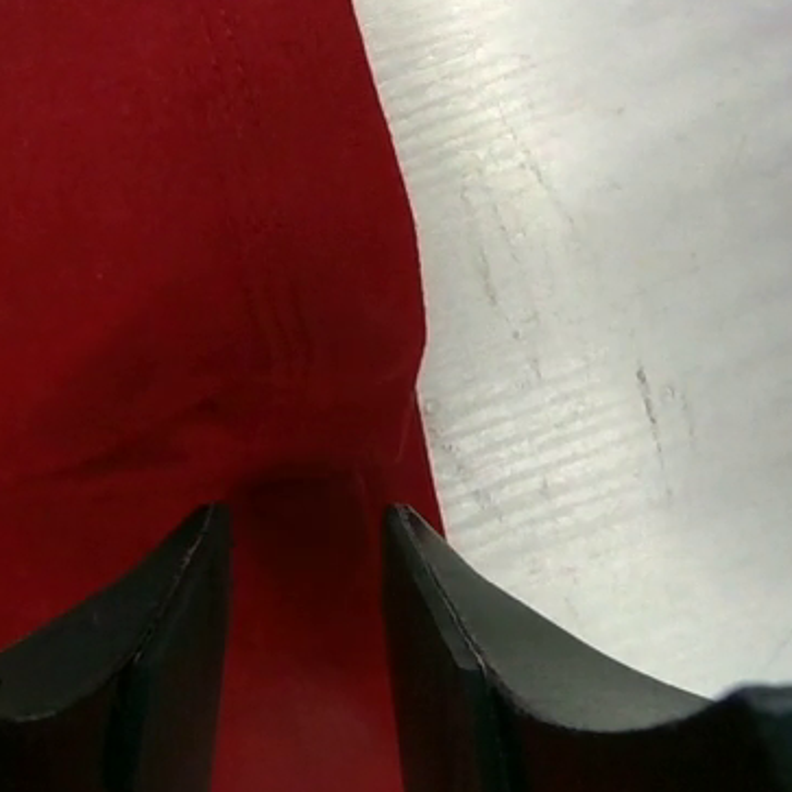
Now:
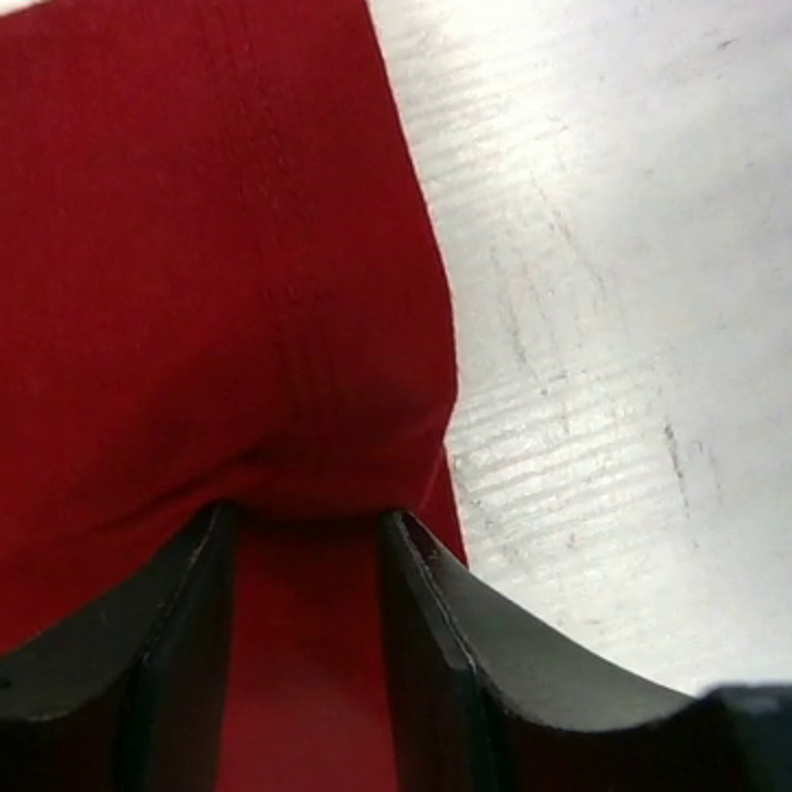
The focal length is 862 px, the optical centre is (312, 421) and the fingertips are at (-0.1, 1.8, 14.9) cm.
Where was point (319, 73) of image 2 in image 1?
[284, 1]
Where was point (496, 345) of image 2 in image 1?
[466, 287]
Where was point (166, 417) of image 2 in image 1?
[137, 354]
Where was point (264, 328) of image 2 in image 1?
[227, 258]
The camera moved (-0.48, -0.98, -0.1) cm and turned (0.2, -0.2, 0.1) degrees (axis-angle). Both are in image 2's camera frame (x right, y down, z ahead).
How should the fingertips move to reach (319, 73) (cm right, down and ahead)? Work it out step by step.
Same point in image 1: (284, 1)
Lens distortion: small
With the camera's turn undone = (284, 1) rotated by (-0.2, 0.2, -0.1) degrees = (286, 5)
Disparity in y = 5 − 73 = -68 px
Pixels from centre = 5 − 421 = -416 px
Depth = (focal length × move down − pixels from centre × move ahead) / disparity = (862 × (-0.98) − (-416) × (-0.1)) / (-68) = (-844.76 − 41.6) / (-68) = -886.36 / (-68) = 13.0 cm
Right of the camera = (x − centre x) × depth / focal length = (319 − 312) × 13.0 / 862 = 0.1 cm
Down from the camera = (y − centre y) × depth / focal length = (73 − 421) × 13.0 / 862 = -5.2 cm
From the fingertips = (right, down, depth) − fingertips = (0.1, -5.2, 13.0) − (-0.1, 1.8, 14.9) = (0.2, -7.0, -1.9) cm
Would closing now pinch that exact spot? no
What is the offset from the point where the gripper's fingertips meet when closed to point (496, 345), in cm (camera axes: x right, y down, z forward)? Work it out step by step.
Same point in image 1: (466, 287)
Lens distortion: small
With the camera's turn undone = (466, 287) rotated by (-0.2, 0.2, -0.1) degrees = (469, 290)
Disparity in y = 290 − 345 = -55 px
Pixels from centre = 290 − 421 = -131 px
Depth = (focal length × move down − pixels from centre × move ahead) / disparity = (862 × (-0.98) − (-131) × (-0.1)) / (-55) = (-844.76 − 13.1) / (-55) = -857.86 / (-55) = 15.6 cm
Right of the camera = (x − centre x) × depth / focal length = (496 − 312) × 15.6 / 862 = 3.3 cm
Down from the camera = (y − centre y) × depth / focal length = (345 − 421) × 15.6 / 862 = -1.4 cm
From the fingertips = (right, down, depth) − fingertips = (3.3, -1.4, 15.6) − (-0.1, 1.8, 14.9) = (3.4, -3.2, 0.7) cm
Would closing now pinch that exact spot? no
